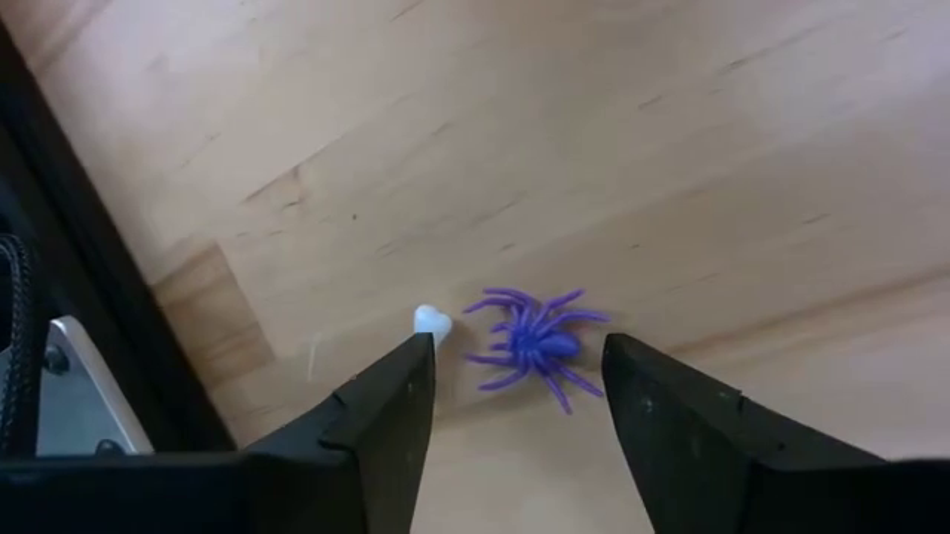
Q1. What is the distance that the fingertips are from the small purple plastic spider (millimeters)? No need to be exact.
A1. 4 millimeters

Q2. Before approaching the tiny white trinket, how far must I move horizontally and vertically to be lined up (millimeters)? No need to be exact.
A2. left: 21 millimeters, then up: 5 millimeters

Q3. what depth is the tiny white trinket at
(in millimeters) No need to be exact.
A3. 117 millimeters

